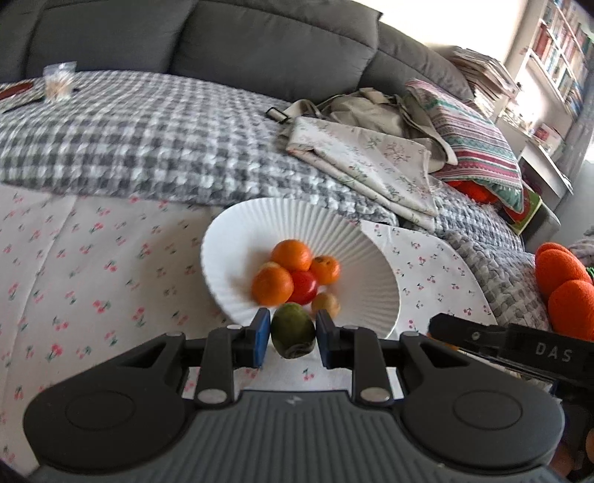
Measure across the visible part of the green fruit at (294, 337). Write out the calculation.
True span ~ 2.9 cm
Opposite edges: (281, 305), (302, 356)
Span in the image = sqrt((302 - 281)**2 + (356 - 305)**2) = 55 px
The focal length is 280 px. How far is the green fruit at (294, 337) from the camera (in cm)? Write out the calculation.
Depth = focal length * true span / span in the image = 280 * 2.9 / 55 = 14.8 cm
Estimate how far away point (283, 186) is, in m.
0.380
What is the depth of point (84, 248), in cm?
23.9
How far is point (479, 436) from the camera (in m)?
0.039
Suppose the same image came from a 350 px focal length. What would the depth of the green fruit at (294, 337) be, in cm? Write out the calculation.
Depth = focal length * true span / span in the image = 350 * 2.9 / 55 = 18.5 cm
